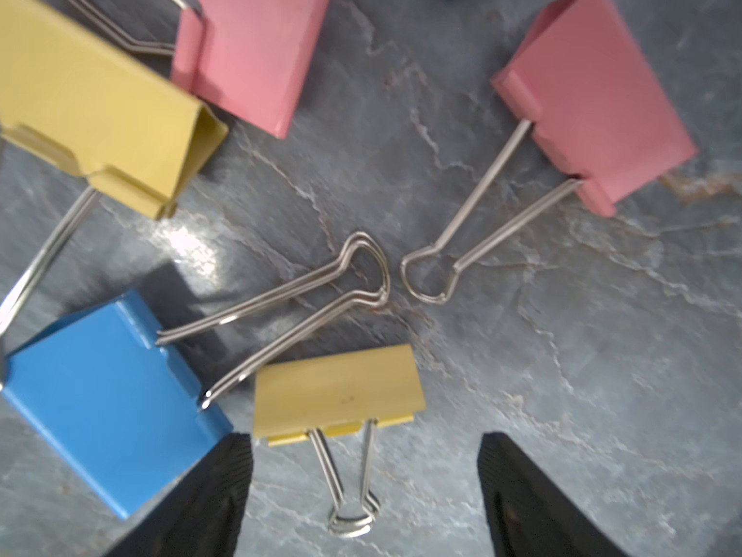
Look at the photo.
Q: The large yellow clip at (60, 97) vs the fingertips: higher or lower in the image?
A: higher
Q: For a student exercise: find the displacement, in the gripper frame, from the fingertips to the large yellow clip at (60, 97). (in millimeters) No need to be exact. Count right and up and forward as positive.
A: -59, 86, 9
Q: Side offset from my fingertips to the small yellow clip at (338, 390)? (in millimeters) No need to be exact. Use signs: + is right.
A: -6
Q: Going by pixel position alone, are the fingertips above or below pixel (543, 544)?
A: above
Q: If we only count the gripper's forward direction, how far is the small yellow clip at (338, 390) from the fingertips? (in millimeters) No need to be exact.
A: 10
